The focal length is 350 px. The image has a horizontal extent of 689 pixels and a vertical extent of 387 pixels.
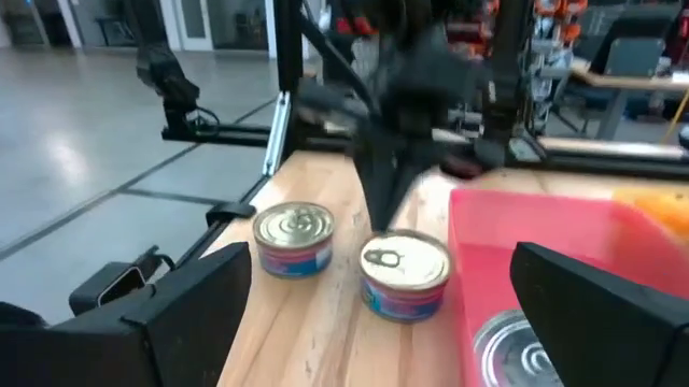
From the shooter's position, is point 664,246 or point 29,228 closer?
point 664,246

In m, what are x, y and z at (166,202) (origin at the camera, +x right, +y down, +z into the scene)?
(-1.125, 0.052, 2.155)

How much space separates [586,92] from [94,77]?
569.3cm

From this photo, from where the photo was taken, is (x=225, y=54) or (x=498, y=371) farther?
(x=225, y=54)

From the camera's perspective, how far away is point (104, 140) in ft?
10.039

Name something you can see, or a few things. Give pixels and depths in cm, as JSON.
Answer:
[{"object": "blue label", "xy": [403, 304], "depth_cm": 29.5}]

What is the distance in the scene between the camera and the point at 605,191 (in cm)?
53.5

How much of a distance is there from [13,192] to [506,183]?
291.3 centimetres

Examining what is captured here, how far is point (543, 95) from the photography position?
6.557ft

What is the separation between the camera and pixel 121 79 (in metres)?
4.682

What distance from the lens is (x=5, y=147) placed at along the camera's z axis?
9.461ft

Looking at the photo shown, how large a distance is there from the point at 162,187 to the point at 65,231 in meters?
0.593

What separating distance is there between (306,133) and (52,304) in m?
1.459

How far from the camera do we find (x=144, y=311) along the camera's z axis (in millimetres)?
62

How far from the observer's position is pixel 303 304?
328 mm

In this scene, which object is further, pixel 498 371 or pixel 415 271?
pixel 415 271

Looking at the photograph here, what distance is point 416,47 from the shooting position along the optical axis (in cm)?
26.8

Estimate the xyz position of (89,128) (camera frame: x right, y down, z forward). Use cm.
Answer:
(-250.2, -64.3, 334.5)
